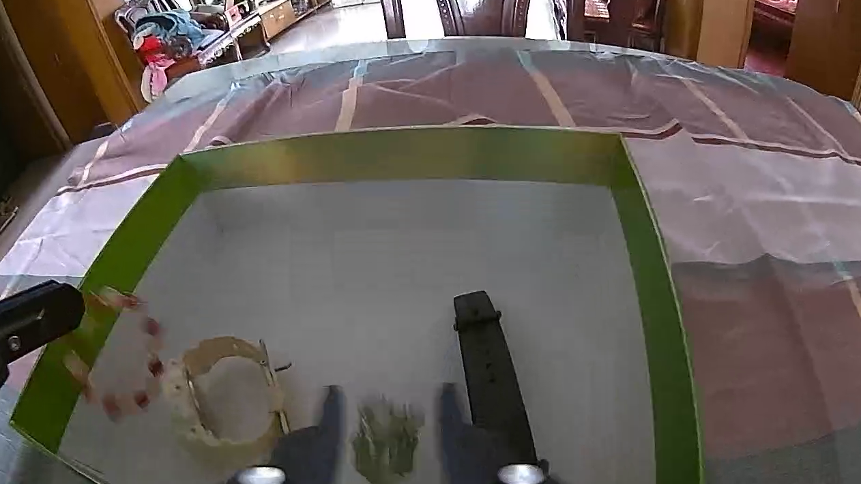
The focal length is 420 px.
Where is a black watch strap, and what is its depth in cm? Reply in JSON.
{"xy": [487, 360], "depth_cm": 16.2}
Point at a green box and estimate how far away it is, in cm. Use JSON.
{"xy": [651, 285], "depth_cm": 14.4}
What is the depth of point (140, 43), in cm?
214.2
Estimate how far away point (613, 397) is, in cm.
14.8
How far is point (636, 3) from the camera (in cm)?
156.2
